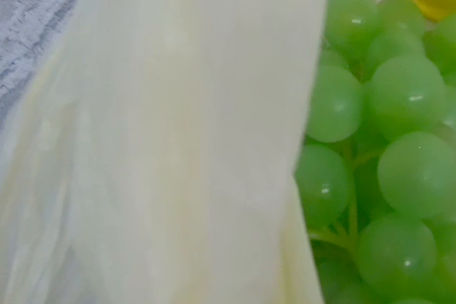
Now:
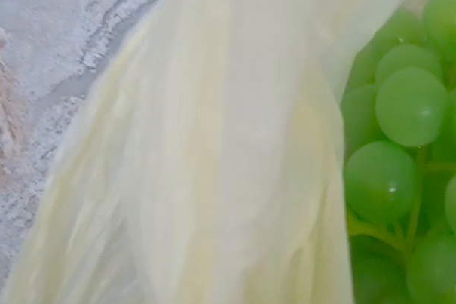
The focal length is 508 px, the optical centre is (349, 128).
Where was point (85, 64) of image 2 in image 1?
out of view
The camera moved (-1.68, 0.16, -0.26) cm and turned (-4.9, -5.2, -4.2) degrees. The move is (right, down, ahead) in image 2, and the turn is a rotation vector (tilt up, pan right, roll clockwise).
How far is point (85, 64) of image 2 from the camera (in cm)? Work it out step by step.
In image 1: out of view, so can't triangulate
Estimated depth ≈ 18.5 cm
